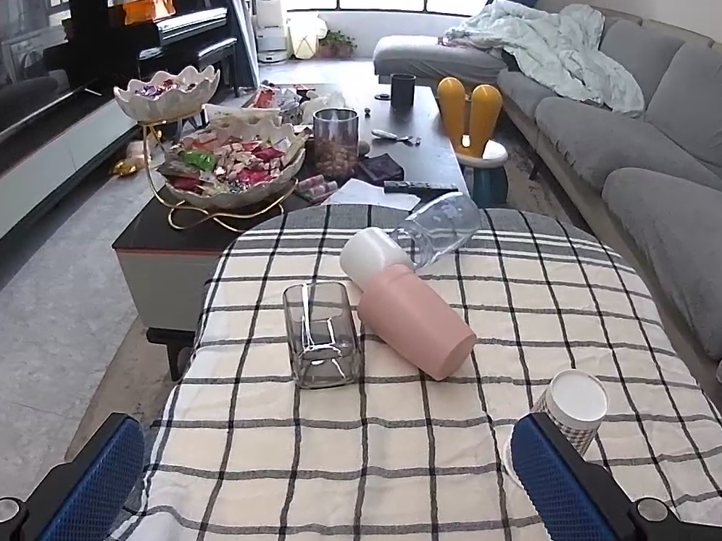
Need the closer of the pink cup @ (399,303) and the white cup @ (572,398) to the camera. Reply in plain English.
Pretty sure it's the white cup.
Looking at the pink cup @ (399,303), how wide is it? Reply in plain English.
Maybe 6.6 centimetres.
wondering how long the pink cup @ (399,303) is
Reply in plain English.
Around 11.9 centimetres long.
